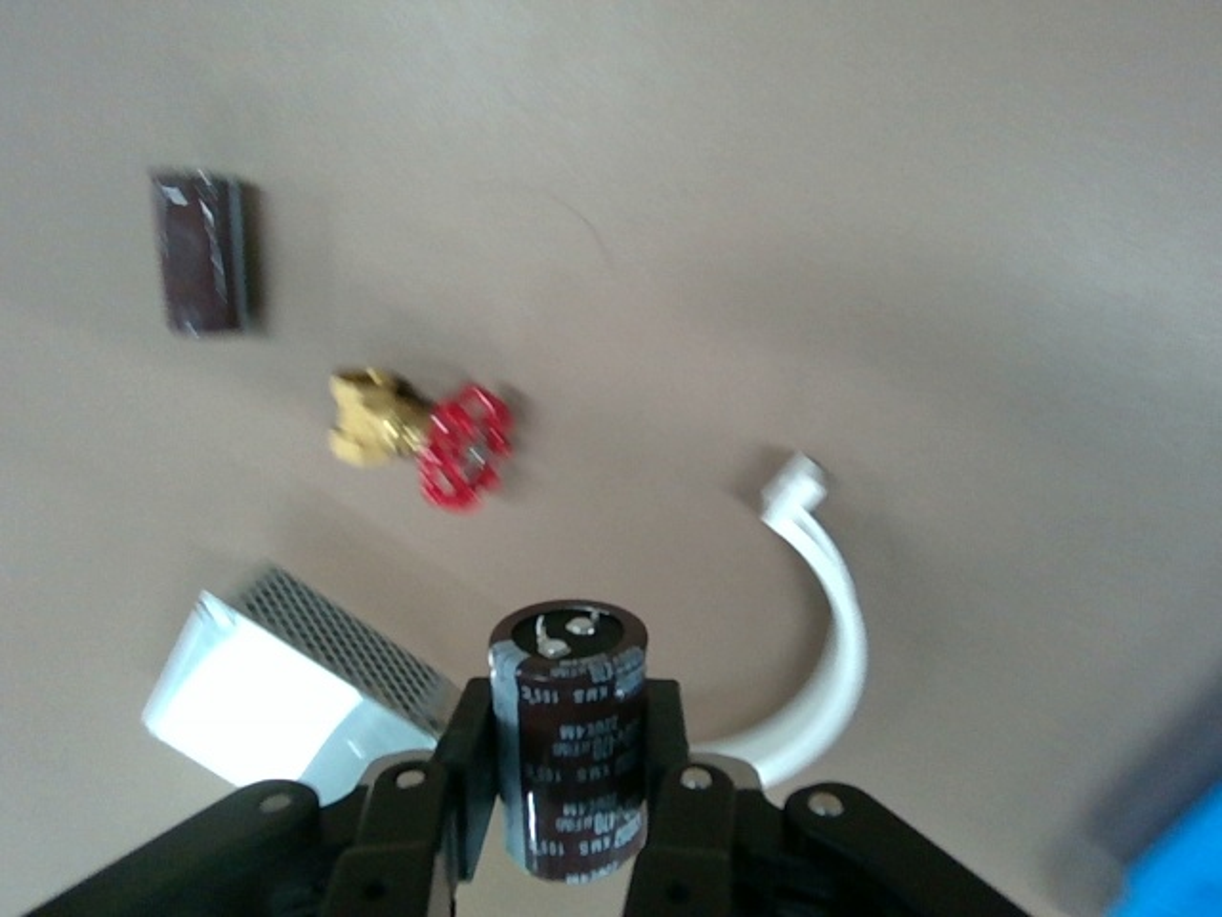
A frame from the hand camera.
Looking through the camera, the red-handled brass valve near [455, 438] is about 28 cm away.
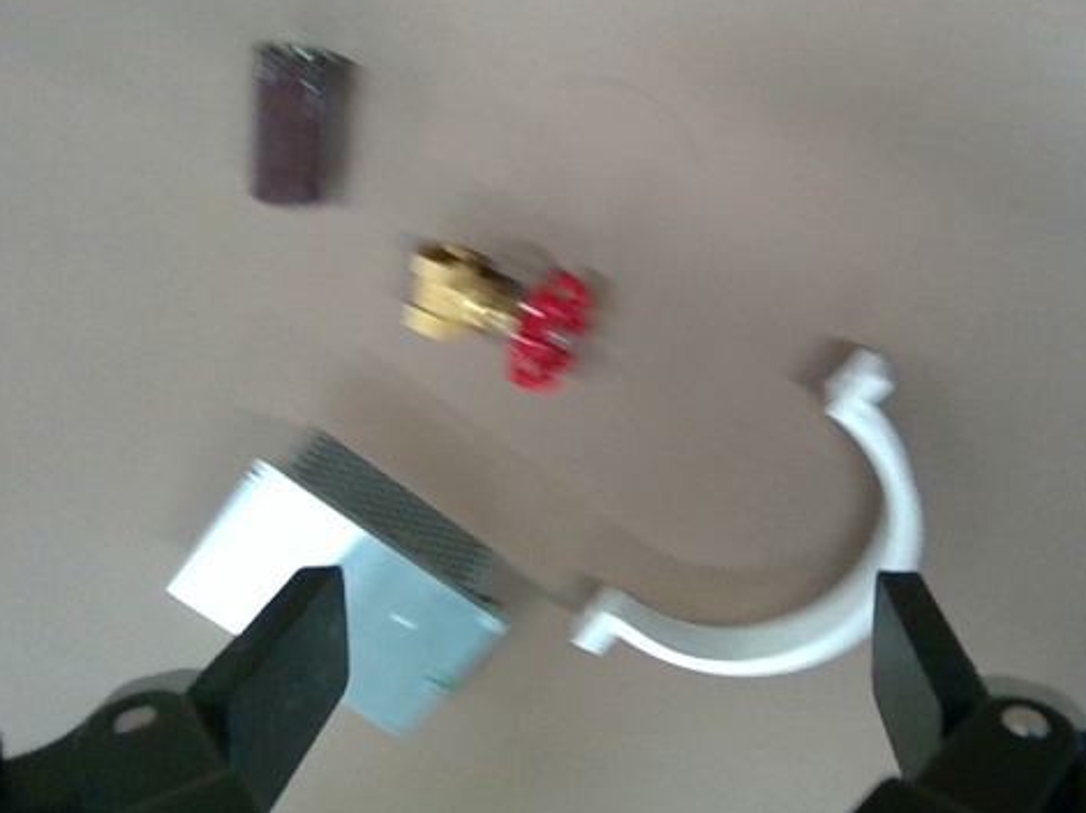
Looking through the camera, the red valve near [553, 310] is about 35 cm away.
